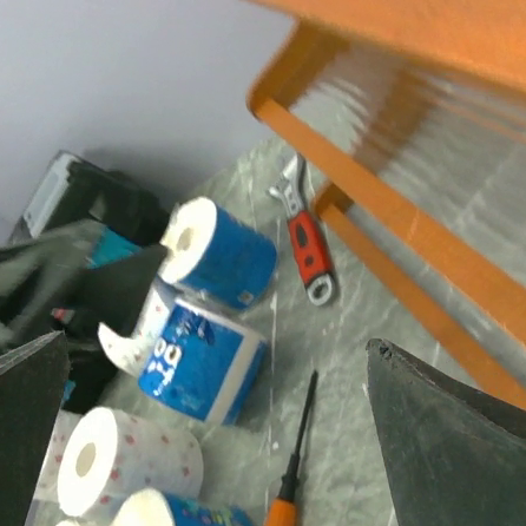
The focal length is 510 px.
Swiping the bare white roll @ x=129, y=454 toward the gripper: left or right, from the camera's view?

right

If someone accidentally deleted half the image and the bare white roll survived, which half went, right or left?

right

